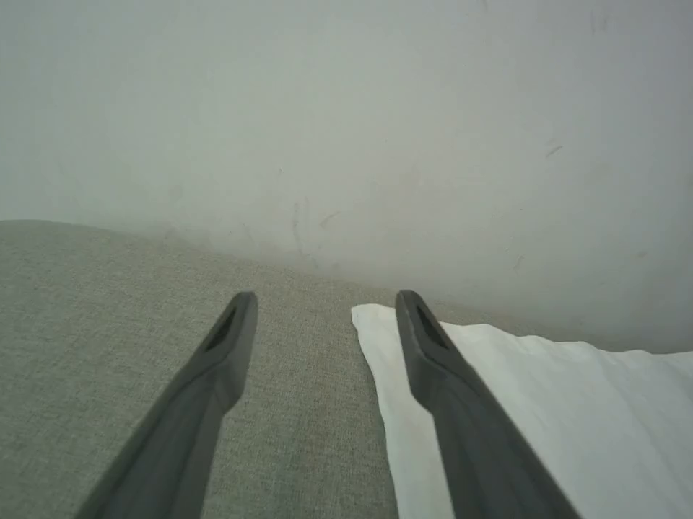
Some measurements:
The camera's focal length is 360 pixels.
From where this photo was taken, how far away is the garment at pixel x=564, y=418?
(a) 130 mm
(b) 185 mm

(b)

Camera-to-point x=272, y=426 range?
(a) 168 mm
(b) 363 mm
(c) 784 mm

(a)

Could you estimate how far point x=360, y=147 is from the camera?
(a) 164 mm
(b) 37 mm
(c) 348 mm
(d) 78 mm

(c)

